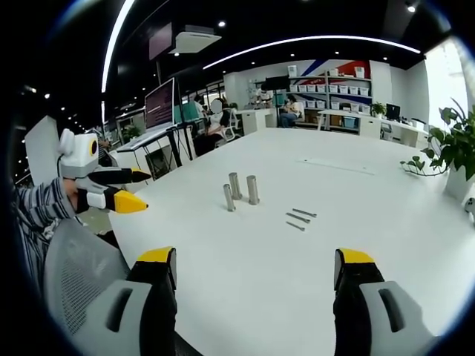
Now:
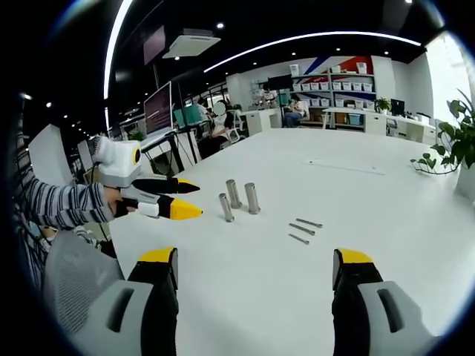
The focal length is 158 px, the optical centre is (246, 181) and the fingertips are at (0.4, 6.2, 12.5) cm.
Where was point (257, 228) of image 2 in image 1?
[256, 218]
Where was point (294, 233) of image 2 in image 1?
[290, 221]
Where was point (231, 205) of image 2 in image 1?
[233, 196]
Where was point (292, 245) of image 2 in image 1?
[289, 233]
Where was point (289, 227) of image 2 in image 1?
[286, 216]
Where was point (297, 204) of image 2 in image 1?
[293, 196]
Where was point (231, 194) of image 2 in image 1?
[233, 186]
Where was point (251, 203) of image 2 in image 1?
[252, 194]
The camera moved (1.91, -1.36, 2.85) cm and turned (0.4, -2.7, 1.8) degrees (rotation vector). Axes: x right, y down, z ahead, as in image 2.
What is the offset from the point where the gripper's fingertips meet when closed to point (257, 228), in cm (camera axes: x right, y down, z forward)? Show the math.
Same point in image 1: (256, 218)
Lens distortion: too large to triangulate
Depth ≈ 28.3 cm
Right of the camera ≈ 1.9 cm
Down from the camera ≈ 8.8 cm
From the fingertips = (right, down, depth) - fingertips = (1.9, 8.8, 28.3) - (0.4, 6.2, 12.5) = (1.5, 2.6, 15.8) cm
Would closing now pinch that exact spot? no
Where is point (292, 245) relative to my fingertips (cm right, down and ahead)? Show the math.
Same point in image 1: (289, 233)
Lens distortion: too large to triangulate
Depth ≈ 23.3 cm
Right of the camera ≈ 7.3 cm
Down from the camera ≈ 10.4 cm
From the fingertips = (right, down, depth) - fingertips = (7.3, 10.4, 23.3) - (0.4, 6.2, 12.5) = (6.9, 4.2, 10.8) cm
Would closing now pinch that exact spot? no
